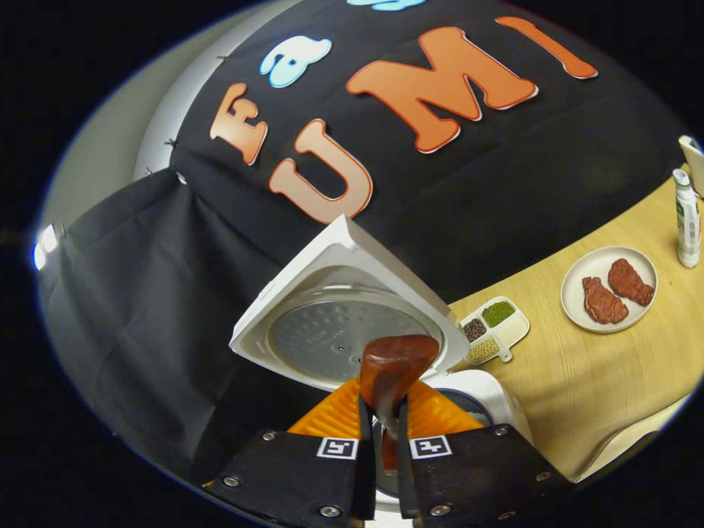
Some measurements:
the surface at (306, 369) / the wooden spoon at (393, 371) distance = 213 millimetres
proximity winner the surface at (540, 324) vs the wooden spoon at (393, 371) = The wooden spoon at (393, 371)
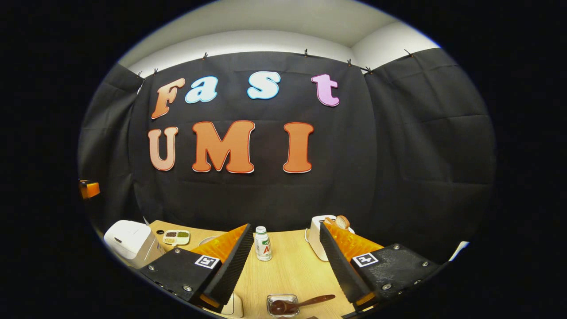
the small bottle at (263, 244) / the surface at (404, 153) distance = 867 millimetres
proximity winner the small bottle at (263, 244) vs the surface at (175, 148) = The small bottle at (263, 244)
